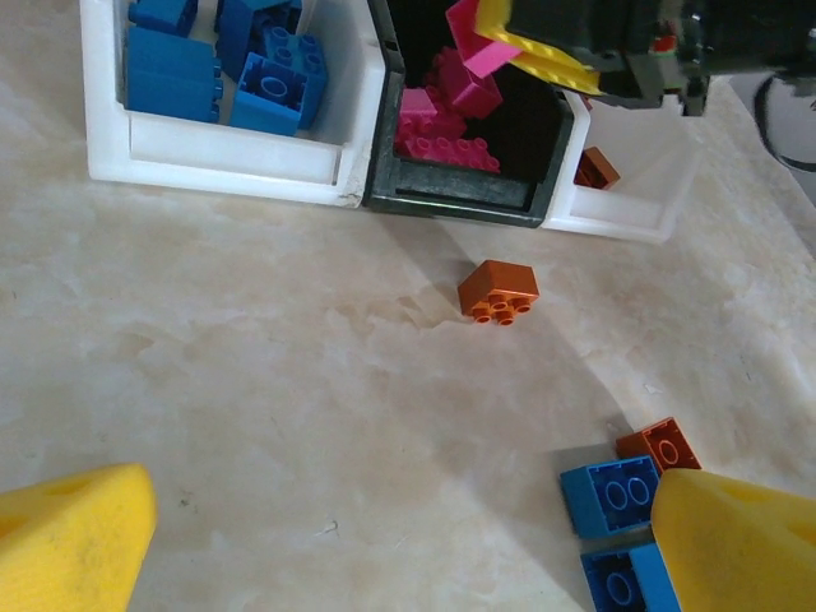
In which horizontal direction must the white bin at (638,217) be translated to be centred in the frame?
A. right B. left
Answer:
B
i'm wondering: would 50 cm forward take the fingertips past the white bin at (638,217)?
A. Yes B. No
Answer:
A
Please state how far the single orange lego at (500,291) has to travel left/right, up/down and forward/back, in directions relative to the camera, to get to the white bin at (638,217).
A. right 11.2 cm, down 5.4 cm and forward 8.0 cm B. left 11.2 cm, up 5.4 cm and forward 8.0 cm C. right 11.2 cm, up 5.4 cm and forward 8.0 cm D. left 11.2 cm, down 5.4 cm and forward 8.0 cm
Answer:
C
